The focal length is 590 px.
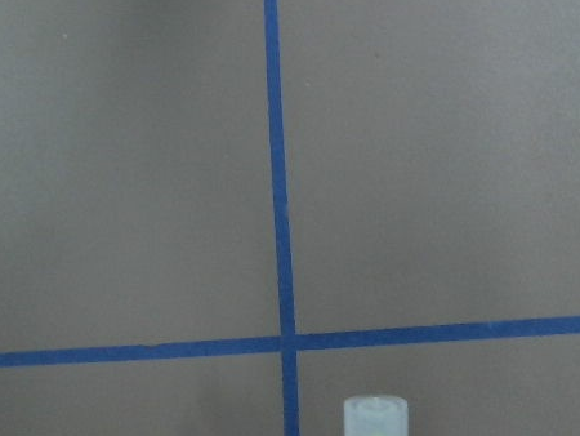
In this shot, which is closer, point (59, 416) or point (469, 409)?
point (469, 409)

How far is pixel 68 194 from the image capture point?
1.469ft

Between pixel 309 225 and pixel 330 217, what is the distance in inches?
0.57

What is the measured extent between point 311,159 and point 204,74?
0.353ft

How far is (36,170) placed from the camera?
461 millimetres

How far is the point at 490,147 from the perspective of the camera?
367mm

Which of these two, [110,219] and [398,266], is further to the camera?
[110,219]

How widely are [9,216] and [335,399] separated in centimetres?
28.1

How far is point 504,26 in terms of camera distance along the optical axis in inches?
15.05

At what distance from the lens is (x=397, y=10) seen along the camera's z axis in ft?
1.333

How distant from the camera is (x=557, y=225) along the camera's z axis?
0.345m

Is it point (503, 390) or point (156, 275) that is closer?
point (503, 390)

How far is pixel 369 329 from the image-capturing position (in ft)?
1.188

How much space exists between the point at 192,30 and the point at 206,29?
0.037 feet

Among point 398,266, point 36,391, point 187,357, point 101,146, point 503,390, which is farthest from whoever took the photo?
point 101,146

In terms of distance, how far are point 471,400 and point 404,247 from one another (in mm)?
99

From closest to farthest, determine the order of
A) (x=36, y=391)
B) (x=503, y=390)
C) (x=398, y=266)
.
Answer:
(x=503, y=390) → (x=398, y=266) → (x=36, y=391)

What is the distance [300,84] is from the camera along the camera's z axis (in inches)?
16.32

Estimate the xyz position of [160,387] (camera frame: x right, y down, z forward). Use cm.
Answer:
(-8.4, 11.1, 39.2)

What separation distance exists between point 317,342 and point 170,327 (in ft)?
0.333

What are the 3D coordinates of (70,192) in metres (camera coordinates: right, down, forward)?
(-0.161, -0.018, 0.448)

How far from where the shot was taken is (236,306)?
1.280 ft

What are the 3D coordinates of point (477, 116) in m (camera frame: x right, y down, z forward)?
(0.119, -0.065, 0.374)
